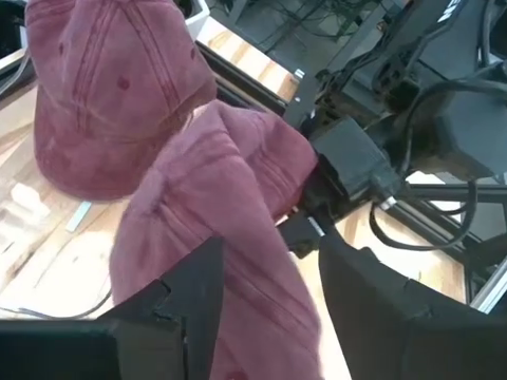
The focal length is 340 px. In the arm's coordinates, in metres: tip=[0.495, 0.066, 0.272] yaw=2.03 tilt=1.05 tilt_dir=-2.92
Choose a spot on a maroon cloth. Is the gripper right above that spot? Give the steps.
Maroon cloth: at (227, 173)
Going straight down, the gripper lands at: (274, 253)
Offset right in the image ≈ -0.019 m
Offset up in the image ≈ 0.022 m
Image right, in the arm's axes = (cos(yaw), sin(yaw)) = (cos(2.03), sin(2.03)) = (-0.443, 0.896)
Image up, in the arm's axes = (-sin(yaw), cos(yaw)) = (-0.896, -0.443)
Move = offset right · image right + offset up · image up = -0.019 · (-0.443, 0.896) + 0.022 · (-0.896, -0.443) = (-0.011, -0.027) m
Goal = tip + move = (0.495, 0.066) + (-0.011, -0.027) = (0.484, 0.039) m
Length of the move = √((-0.011)² + (-0.027)²) = 0.029 m
Lined up (within 0.02 m)? 0.029 ≥ 0.02, so no
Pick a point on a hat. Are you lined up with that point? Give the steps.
Hat: at (125, 73)
Going straight down, the gripper lands at: (274, 253)
Offset right in the image ≈ -0.076 m
Offset up in the image ≈ 0.192 m
Image right, in the arm's axes = (cos(yaw), sin(yaw)) = (cos(2.03), sin(2.03)) = (-0.443, 0.896)
Image up, in the arm's axes = (-sin(yaw), cos(yaw)) = (-0.896, -0.443)
Move = offset right · image right + offset up · image up = -0.076 · (-0.443, 0.896) + 0.192 · (-0.896, -0.443) = (-0.138, -0.153) m
Goal = tip + move = (0.495, 0.066) + (-0.138, -0.153) = (0.357, -0.087) m
Length of the move = √((-0.138)² + (-0.153)²) = 0.206 m
Lined up (within 0.02 m)? 0.206 ≥ 0.02, so no
